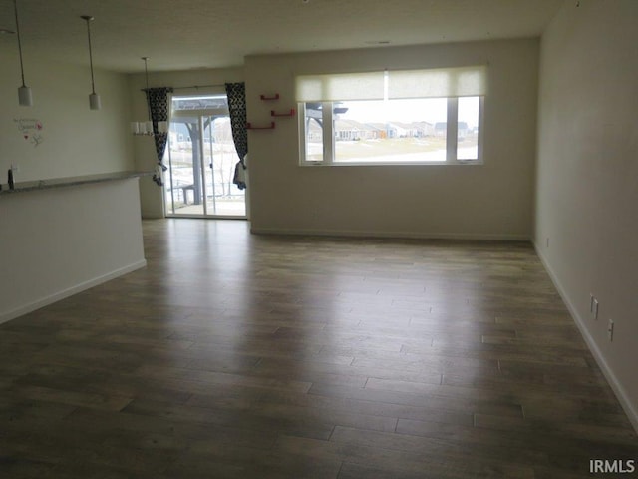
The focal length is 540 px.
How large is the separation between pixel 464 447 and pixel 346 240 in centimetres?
532

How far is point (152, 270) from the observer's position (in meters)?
5.94

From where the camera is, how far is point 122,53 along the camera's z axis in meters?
7.50

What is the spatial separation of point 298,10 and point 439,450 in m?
4.27

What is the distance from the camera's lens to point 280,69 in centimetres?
791

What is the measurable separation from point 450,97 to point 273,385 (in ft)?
18.0

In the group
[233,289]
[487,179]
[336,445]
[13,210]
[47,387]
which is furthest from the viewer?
[487,179]

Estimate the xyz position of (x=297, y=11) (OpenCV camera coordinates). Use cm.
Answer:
(-21, -222, 523)

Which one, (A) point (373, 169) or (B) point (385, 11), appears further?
(A) point (373, 169)

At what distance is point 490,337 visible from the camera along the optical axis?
3760mm

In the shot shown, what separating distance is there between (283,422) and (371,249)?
4.42 meters

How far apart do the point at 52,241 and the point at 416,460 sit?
3799 millimetres

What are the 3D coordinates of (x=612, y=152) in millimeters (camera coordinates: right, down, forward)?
(1706, -507, 3121)

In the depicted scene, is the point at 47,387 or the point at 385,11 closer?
the point at 47,387

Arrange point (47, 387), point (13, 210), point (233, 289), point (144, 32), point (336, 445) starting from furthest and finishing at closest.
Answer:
1. point (144, 32)
2. point (233, 289)
3. point (13, 210)
4. point (47, 387)
5. point (336, 445)

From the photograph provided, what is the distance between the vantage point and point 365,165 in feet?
25.8

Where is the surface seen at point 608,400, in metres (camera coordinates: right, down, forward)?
(1.51, 0.84, 2.80)

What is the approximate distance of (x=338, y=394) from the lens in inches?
117

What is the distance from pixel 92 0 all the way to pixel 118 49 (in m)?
2.55

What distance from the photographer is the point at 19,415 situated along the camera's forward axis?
2775 mm

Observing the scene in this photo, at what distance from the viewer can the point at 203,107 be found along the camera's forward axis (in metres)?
9.56

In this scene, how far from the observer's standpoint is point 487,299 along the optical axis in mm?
4664

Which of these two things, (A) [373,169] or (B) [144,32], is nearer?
(B) [144,32]
